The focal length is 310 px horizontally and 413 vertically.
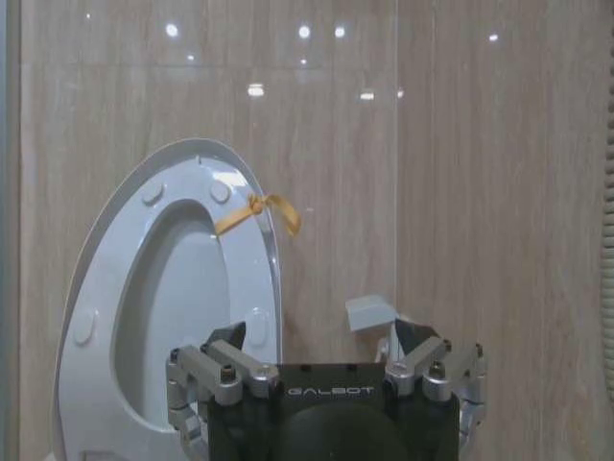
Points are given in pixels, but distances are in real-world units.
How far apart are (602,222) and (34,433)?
1120 mm

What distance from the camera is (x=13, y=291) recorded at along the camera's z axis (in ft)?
2.641

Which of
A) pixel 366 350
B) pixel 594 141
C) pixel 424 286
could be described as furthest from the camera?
pixel 366 350

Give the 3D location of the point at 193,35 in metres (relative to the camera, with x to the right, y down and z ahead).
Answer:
(-0.322, -0.420, 0.864)

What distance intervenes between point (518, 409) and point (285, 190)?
0.639 metres

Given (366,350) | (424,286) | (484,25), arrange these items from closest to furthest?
1. (484,25)
2. (424,286)
3. (366,350)

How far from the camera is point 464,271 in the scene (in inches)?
18.25

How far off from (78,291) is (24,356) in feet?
1.386

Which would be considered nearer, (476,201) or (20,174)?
(476,201)

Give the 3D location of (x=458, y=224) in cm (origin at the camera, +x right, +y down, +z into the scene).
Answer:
(23.8, -1.3, 48.9)

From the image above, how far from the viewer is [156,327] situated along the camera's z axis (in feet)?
1.926

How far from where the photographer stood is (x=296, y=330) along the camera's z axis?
82.1cm

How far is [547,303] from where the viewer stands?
29.6cm

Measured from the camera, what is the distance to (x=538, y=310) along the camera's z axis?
0.308 metres

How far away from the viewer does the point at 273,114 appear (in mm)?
862

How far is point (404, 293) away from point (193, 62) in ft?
2.406

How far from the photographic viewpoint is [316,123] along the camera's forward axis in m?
0.859

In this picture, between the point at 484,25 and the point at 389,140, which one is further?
the point at 389,140

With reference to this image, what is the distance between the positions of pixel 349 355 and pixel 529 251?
54.5cm

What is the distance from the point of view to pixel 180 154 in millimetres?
646

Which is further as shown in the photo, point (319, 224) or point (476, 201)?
point (319, 224)

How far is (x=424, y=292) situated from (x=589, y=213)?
0.387m

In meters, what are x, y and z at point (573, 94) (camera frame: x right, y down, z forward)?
(0.238, -0.094, 0.274)
